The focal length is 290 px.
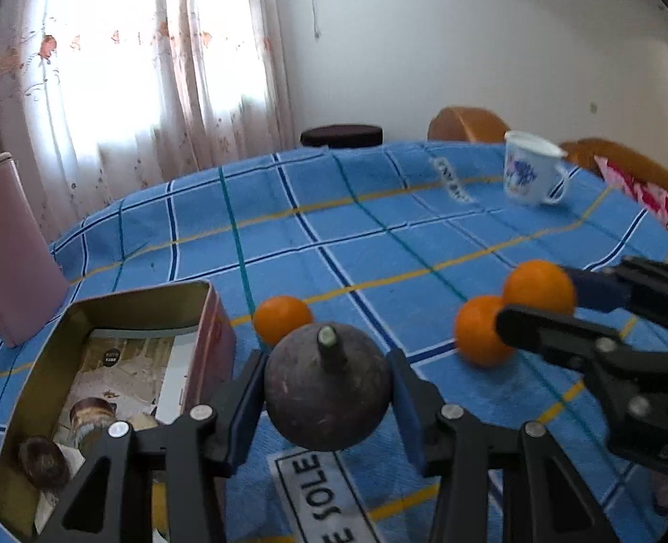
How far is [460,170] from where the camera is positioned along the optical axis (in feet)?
1.331

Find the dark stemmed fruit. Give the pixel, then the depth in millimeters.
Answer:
(329, 388), 85 millimeters

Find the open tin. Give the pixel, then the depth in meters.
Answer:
(112, 338), 0.192 meters

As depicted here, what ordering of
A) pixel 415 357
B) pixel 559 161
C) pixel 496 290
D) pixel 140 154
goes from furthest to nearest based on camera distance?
pixel 140 154 > pixel 559 161 > pixel 496 290 > pixel 415 357

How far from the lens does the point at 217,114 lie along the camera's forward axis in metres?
1.397

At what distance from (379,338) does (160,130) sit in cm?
138.3

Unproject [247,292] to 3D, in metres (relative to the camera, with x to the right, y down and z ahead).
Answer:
(-0.074, 0.018, 0.239)

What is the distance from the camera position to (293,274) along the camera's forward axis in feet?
0.838

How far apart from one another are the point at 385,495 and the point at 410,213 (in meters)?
0.300

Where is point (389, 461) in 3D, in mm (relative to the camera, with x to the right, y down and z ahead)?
(29, 95, 123)

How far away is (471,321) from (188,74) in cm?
157.3

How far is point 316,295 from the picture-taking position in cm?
23.0

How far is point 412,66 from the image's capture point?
1879 mm

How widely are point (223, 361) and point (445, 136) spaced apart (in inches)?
67.08

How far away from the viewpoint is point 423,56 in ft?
5.922

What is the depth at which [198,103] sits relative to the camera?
118.7cm

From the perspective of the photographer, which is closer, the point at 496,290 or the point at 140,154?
the point at 496,290

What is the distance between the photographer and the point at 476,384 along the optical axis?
0.503 feet

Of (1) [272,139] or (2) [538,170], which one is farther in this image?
(1) [272,139]
